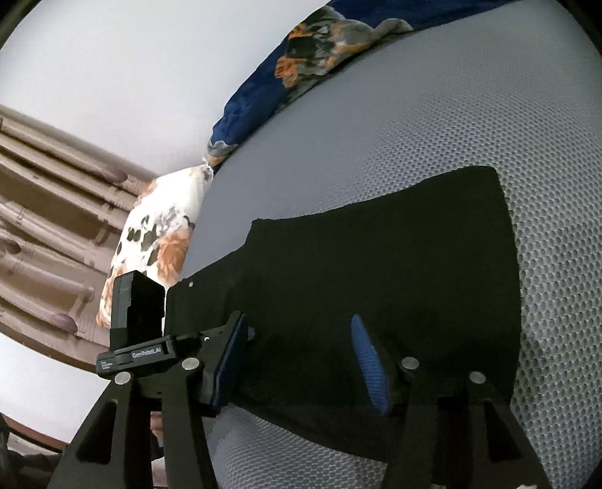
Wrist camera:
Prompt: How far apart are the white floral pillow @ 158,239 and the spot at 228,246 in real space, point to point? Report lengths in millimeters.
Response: About 381 millimeters.

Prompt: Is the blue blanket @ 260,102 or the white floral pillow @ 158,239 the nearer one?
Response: The blue blanket.

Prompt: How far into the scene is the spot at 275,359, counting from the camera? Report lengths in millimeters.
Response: About 213 millimeters.

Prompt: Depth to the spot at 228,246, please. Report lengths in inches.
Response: About 17.1 inches.

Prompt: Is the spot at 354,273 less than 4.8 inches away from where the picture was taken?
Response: No.

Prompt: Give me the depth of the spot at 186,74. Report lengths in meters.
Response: About 0.520 meters.

